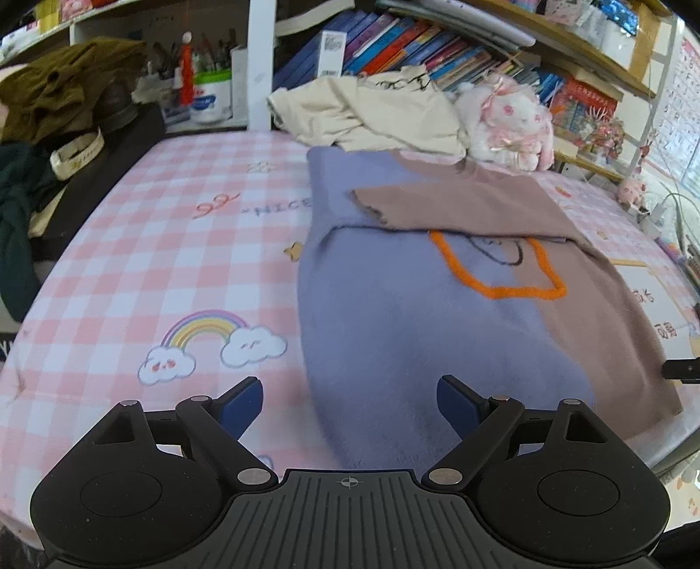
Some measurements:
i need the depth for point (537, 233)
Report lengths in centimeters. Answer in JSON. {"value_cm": 34.2}
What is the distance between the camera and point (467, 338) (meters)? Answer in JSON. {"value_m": 0.229}
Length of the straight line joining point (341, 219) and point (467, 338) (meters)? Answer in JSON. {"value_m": 0.159}
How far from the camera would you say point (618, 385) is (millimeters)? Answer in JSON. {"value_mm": 214}
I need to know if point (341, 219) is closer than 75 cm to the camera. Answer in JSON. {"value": true}
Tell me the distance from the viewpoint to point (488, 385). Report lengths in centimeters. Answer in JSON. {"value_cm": 20.3}
